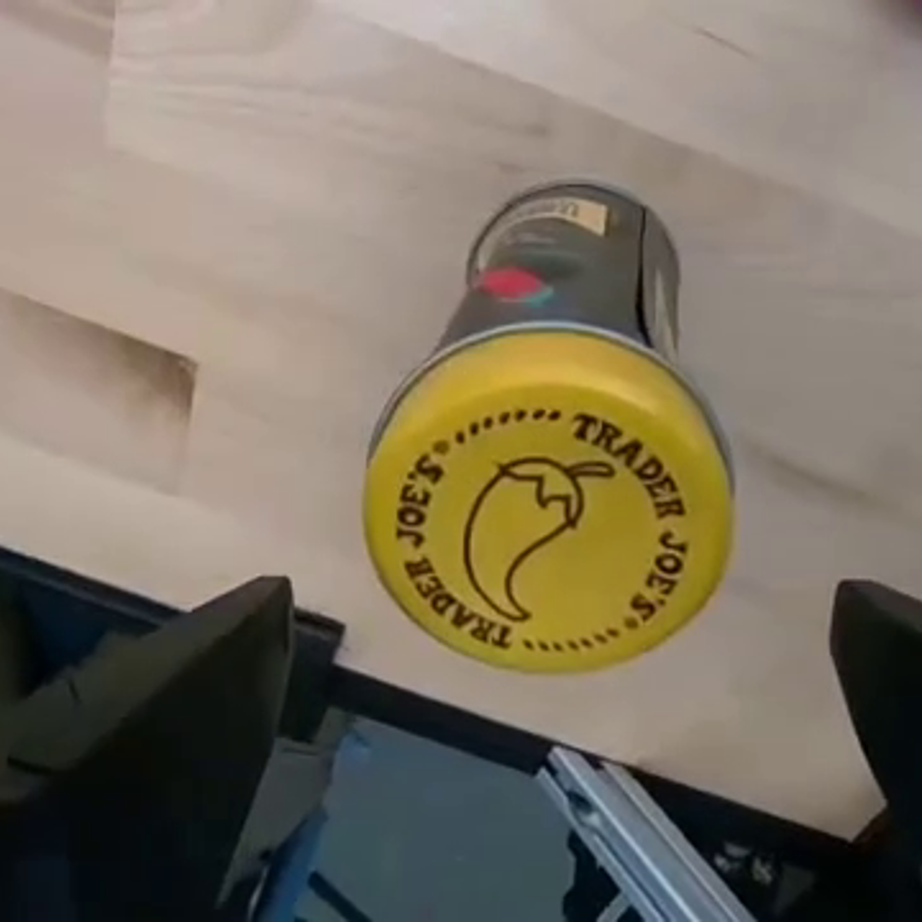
Give me the fingertip distance to the yellow lid. Answer in cm. Format: JSON

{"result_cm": 1.3}

